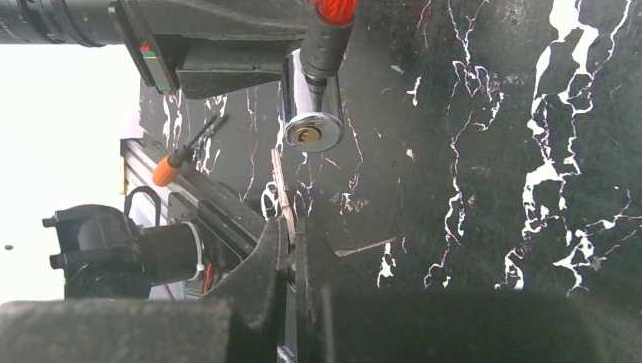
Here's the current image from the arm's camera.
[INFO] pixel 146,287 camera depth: 0.412 meters
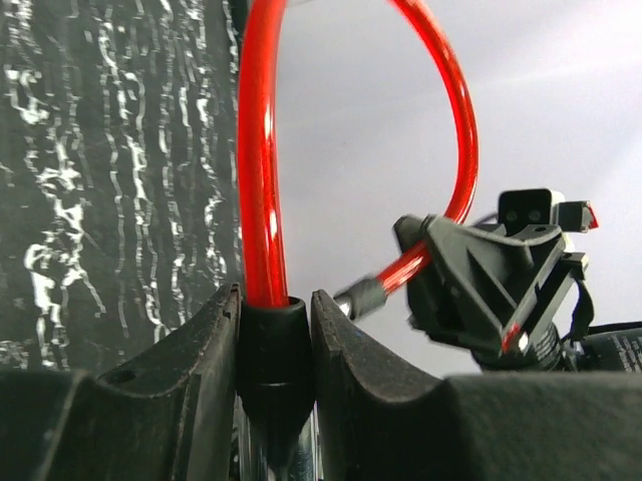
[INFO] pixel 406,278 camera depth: 0.237 meters
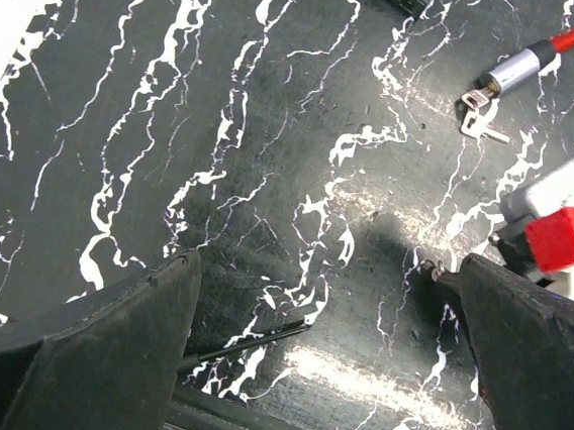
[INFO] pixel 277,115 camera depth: 0.335 meters
